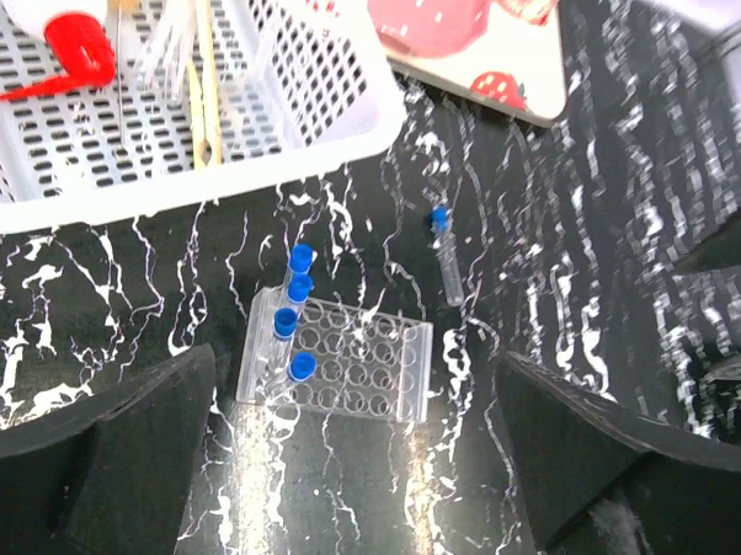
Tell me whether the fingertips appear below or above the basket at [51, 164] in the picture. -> Below.
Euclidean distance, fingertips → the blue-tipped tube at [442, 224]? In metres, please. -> 0.302 m.
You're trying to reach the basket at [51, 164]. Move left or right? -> Left.
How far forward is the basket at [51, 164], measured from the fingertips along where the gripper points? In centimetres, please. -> 18.5 cm.
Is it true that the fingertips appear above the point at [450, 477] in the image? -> Yes.
